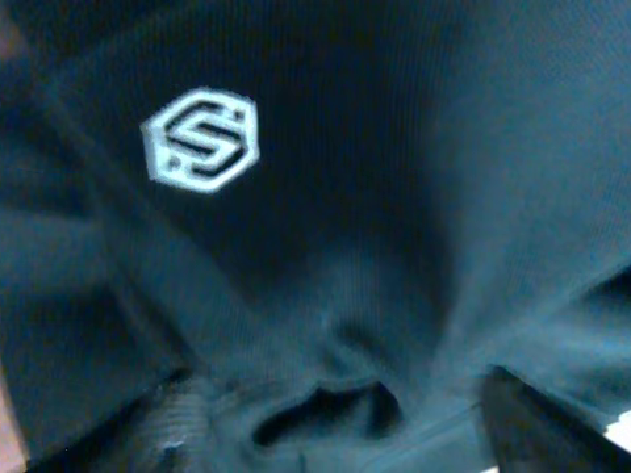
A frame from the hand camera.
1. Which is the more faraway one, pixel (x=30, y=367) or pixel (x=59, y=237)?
pixel (x=30, y=367)
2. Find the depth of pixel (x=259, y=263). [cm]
approx. 14.1cm
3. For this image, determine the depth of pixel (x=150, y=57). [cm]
approx. 10.4cm
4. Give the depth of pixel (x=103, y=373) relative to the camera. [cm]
approx. 16.2cm
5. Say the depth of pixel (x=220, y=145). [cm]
approx. 11.8cm
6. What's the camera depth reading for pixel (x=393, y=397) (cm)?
approx. 18.1cm
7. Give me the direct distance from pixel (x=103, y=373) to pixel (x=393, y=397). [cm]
approx. 11.5cm
